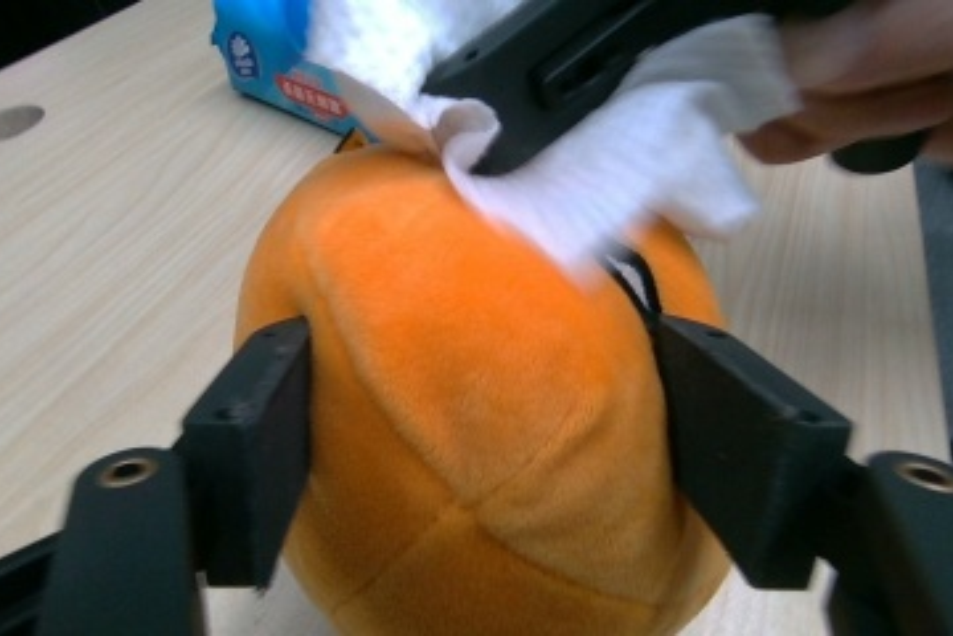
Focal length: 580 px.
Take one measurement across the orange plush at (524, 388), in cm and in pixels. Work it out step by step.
Actual size ≈ 5.2 cm
Endpoints: (313, 433), (652, 362)
Apparent size = √((652 − 313)² + (433 − 362)²) = 346 px
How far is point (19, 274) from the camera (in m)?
0.270
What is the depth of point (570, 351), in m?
0.091
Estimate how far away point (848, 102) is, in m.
0.137
